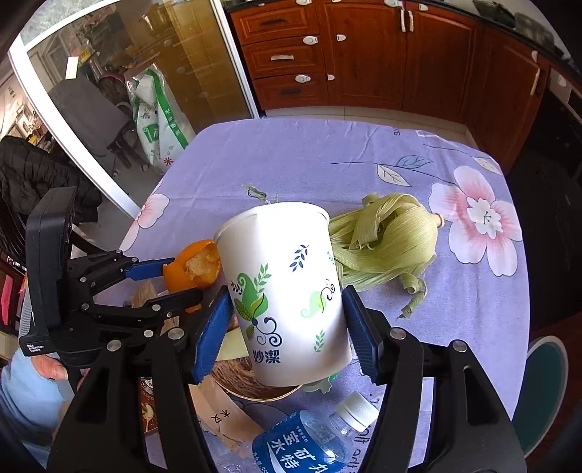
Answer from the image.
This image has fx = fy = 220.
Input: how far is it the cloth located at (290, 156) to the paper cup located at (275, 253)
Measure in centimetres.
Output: about 24.6 cm
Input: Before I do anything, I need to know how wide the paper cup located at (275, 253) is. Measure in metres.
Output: about 0.052 m
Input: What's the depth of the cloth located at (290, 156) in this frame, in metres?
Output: about 0.311 m
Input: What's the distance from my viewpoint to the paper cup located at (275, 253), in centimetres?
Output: about 9.7 cm
